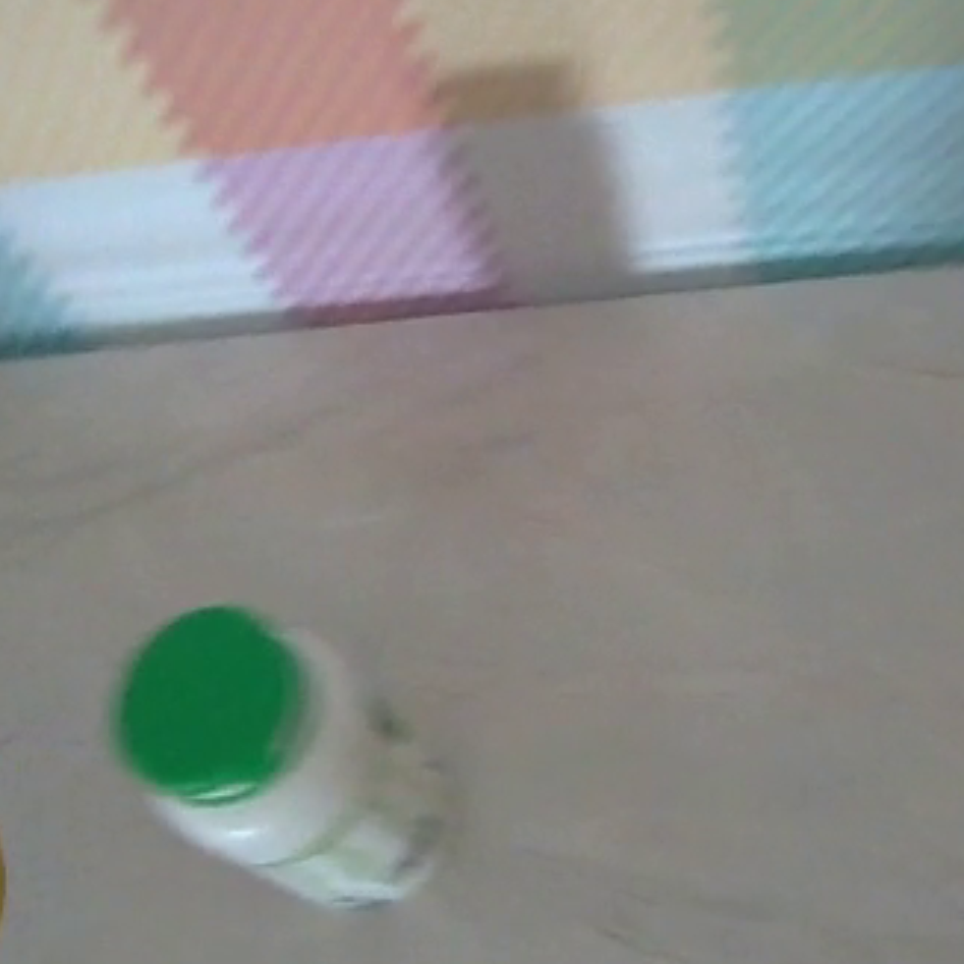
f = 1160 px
**Question:** Which direction must the green cap located at x=210, y=711 be moved, horizontally, to be centred in the photograph?
**Answer:** right

**Question:** moving the gripper 20 centimeters forward: do the fingertips end up past the white bottle? Return a boolean.
**Answer:** true

**Question:** With the gripper held still, toward which side of the image should the white bottle be moved to come in line with it?
**Answer:** right

